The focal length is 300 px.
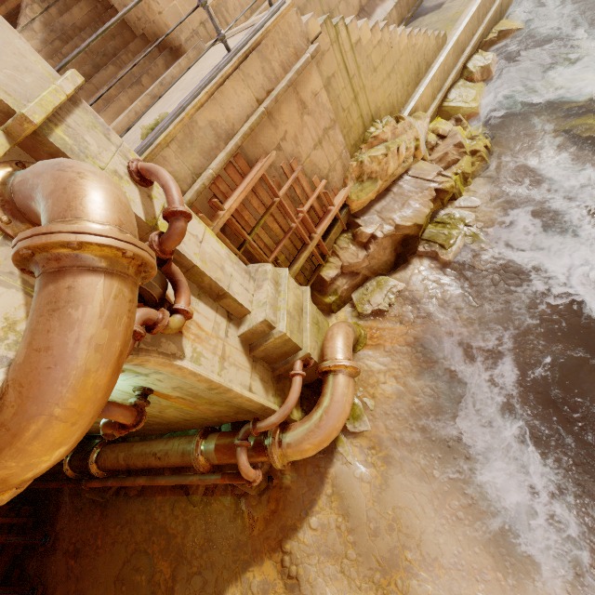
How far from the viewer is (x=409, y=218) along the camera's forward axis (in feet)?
21.3

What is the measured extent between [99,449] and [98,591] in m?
2.67

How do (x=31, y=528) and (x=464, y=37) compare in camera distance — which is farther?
(x=464, y=37)

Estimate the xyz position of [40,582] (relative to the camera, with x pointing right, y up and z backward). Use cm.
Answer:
(-572, -634, -662)

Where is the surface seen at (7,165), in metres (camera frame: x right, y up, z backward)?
(-2.11, 0.96, -2.17)

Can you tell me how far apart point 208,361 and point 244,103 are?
373 centimetres

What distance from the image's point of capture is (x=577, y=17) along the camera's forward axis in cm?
1009

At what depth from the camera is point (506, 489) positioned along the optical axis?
170 inches

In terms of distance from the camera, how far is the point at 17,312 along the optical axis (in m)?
2.03

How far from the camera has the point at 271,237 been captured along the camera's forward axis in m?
5.44

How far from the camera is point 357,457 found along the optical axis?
16.5 feet

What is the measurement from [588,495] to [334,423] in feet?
11.7

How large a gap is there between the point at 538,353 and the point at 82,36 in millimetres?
10283

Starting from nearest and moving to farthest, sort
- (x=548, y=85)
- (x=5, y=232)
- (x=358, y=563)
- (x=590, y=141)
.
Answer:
(x=5, y=232) → (x=358, y=563) → (x=590, y=141) → (x=548, y=85)

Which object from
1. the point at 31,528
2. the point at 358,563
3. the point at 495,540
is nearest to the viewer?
the point at 495,540

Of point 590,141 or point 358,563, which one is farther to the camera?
point 590,141

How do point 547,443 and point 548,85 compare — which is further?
point 548,85

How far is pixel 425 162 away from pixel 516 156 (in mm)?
2260

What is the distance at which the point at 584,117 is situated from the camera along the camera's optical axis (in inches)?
283

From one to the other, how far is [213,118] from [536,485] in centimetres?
694

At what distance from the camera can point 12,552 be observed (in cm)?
739

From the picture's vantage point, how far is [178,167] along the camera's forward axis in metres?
3.95

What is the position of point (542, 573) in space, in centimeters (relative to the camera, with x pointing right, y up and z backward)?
(305, -343, -370)
